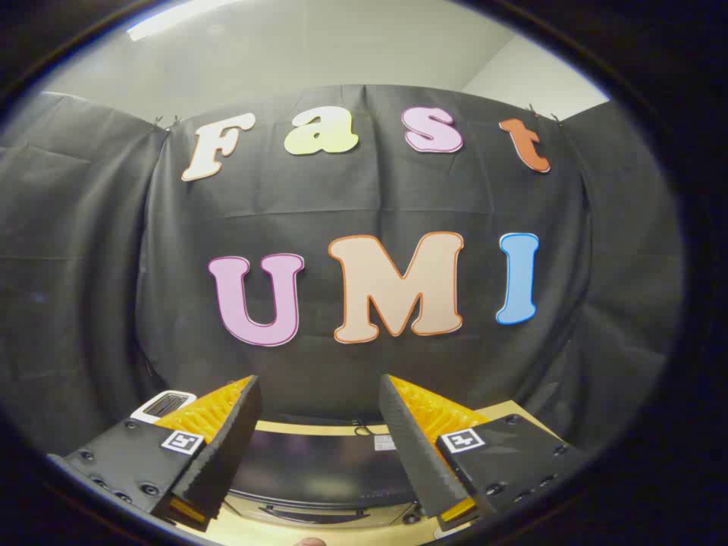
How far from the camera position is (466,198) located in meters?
0.667

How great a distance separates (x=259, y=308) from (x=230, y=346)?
17.9 centimetres

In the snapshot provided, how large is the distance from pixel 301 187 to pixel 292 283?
32.1 centimetres

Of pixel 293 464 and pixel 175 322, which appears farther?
pixel 175 322

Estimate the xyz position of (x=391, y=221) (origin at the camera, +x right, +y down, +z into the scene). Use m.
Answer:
(0.078, -0.159, 0.660)

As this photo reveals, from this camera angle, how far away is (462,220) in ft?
2.176

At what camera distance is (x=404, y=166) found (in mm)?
669

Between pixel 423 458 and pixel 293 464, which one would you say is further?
pixel 293 464

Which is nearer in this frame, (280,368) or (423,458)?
(423,458)

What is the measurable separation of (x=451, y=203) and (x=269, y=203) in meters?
0.529

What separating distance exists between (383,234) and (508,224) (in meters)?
0.404

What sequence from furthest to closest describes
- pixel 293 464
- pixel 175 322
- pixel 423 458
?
pixel 175 322
pixel 293 464
pixel 423 458

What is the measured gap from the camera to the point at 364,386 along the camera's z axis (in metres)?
0.660

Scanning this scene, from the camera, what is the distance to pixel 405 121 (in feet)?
2.246

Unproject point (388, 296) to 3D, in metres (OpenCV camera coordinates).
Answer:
(0.065, 0.071, 0.645)

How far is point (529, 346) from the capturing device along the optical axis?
673 mm

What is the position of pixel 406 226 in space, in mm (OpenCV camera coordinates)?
(119, -145, 660)

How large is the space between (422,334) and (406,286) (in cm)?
16.0

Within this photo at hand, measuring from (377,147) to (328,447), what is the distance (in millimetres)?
972

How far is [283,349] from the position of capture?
2.140 feet

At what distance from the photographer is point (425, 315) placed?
65.2cm

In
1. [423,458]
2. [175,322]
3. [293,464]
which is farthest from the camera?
[175,322]

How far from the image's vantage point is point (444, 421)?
8.5 cm
